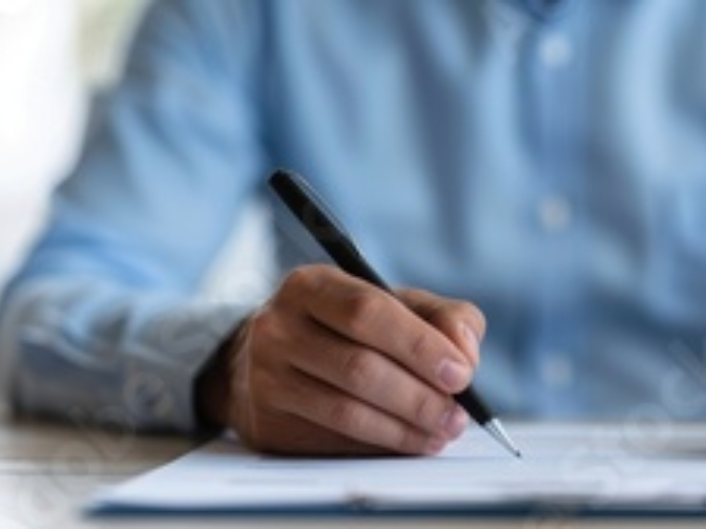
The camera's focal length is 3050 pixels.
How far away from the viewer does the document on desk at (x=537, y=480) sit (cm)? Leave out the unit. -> 103.8
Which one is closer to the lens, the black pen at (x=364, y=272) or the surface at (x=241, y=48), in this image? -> black pen at (x=364, y=272)
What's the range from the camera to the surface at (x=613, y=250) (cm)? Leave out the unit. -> 156.4
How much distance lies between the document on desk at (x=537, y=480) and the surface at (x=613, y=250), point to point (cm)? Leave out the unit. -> 53.3
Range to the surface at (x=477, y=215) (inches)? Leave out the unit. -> 61.2
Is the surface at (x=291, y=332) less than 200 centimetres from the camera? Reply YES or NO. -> YES
